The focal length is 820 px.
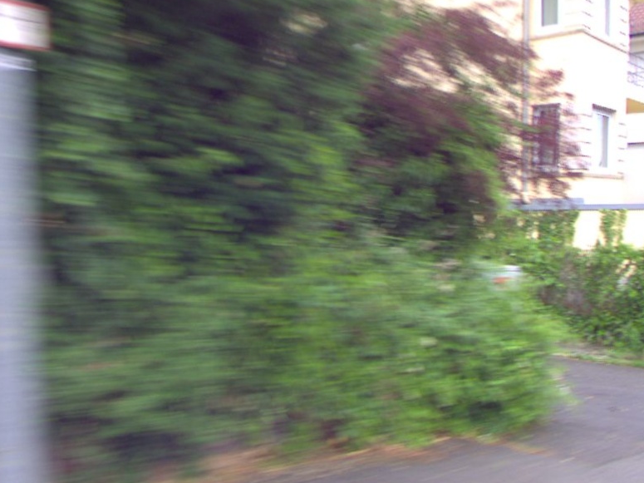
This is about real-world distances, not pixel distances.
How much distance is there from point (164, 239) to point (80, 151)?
0.85m

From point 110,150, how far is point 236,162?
3.32 feet

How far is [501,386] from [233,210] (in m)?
2.73

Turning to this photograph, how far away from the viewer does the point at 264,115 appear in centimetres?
505

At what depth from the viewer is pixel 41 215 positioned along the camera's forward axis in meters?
4.10

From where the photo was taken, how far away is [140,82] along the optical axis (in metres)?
4.47

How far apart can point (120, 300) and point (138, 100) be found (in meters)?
1.12

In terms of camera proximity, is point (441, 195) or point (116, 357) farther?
point (441, 195)

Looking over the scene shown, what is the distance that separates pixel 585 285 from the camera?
15.3 m

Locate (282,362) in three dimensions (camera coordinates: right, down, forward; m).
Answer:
(-0.27, 0.77, 5.41)

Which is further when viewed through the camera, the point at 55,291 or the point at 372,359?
the point at 372,359

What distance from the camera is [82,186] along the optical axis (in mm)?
4129

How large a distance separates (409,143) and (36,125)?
197 inches

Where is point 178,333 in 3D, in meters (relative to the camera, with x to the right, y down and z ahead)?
(-0.78, 0.48, 4.38)

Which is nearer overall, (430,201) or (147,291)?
(147,291)

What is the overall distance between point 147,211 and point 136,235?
245 millimetres

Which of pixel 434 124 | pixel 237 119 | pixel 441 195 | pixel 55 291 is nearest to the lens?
pixel 55 291

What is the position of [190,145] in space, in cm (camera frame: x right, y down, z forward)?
(-77, -54, 475)

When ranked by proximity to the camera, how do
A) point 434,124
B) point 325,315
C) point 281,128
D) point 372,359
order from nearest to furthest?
point 281,128, point 325,315, point 372,359, point 434,124

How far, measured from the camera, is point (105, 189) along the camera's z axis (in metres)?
4.30

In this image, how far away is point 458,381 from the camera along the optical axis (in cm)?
680

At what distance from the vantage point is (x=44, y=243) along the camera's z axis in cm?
414

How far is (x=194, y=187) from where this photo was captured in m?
5.02
